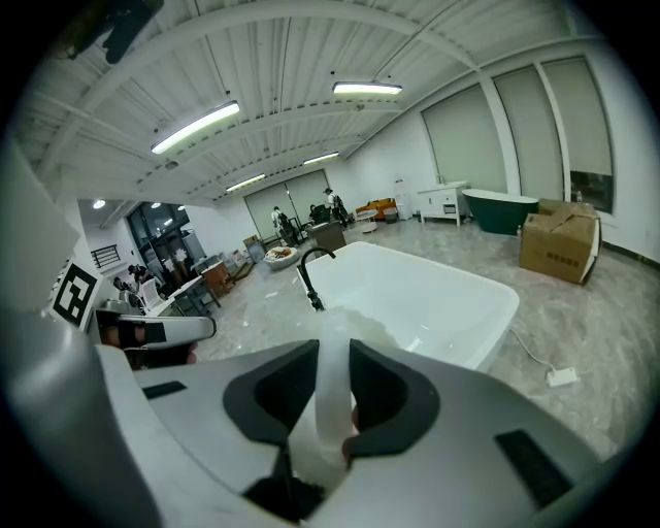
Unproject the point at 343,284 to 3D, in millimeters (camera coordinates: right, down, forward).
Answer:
(107, 193, 1594)

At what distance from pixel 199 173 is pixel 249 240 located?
2906 millimetres

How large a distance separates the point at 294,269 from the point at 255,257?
8.904 ft

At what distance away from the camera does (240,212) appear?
5162mm

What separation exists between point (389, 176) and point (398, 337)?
464.0cm

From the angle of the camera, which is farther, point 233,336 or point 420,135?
point 420,135

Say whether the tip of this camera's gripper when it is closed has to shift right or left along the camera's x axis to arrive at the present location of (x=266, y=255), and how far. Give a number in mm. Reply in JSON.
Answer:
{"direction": "left", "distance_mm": 1691}

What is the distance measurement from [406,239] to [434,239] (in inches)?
20.63

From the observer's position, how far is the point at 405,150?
321.2 cm

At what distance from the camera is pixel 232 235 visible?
5162 millimetres

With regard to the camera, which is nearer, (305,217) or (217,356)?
(217,356)

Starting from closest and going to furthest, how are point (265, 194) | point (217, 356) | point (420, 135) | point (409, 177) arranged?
1. point (217, 356)
2. point (420, 135)
3. point (409, 177)
4. point (265, 194)

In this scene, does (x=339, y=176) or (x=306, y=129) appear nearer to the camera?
(x=306, y=129)

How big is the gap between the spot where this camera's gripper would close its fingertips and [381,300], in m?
1.315

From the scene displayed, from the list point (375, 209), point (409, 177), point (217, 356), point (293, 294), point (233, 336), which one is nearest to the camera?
point (217, 356)

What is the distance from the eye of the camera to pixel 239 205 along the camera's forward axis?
16.764 ft

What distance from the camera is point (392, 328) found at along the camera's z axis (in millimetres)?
1029

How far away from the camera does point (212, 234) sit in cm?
490.4

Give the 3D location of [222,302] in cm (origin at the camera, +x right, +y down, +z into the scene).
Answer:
(-248.0, 83.2, 300.0)

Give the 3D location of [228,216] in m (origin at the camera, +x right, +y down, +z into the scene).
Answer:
(-3.904, -1.835, 5.017)

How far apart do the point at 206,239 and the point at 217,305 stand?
3.496m

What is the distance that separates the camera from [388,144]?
3.581 m

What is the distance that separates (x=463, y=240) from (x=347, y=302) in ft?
6.779

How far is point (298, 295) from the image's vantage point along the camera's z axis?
86.85 inches

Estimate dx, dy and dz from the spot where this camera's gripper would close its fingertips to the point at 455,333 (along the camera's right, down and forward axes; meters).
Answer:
(0.694, 0.333, 0.601)

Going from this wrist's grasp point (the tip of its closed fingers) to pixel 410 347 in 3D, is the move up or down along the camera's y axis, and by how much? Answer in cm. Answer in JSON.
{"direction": "down", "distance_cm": 45.1}

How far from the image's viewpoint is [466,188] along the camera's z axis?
2.293 metres
